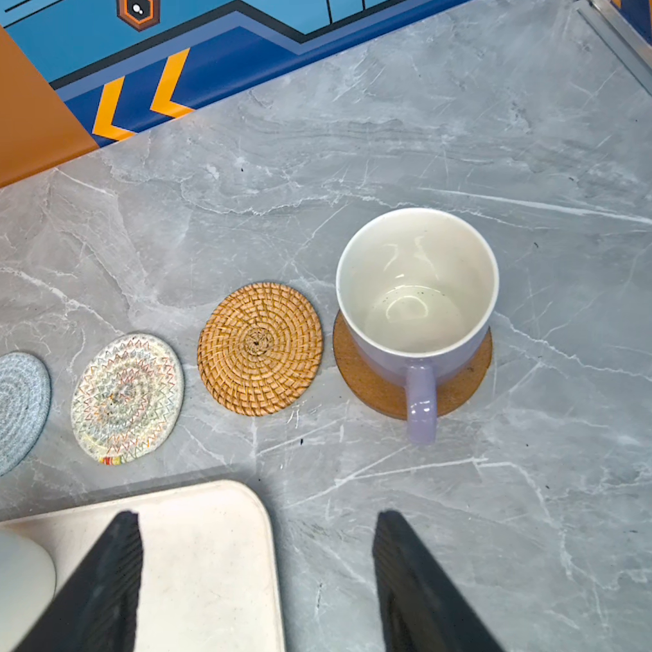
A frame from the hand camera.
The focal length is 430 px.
the lavender cup located at (x=415, y=306) forward offset from fingertips along the gripper's axis - 8 inches
the lavender cup located at (x=415, y=306) horizontal side vs hand - Right
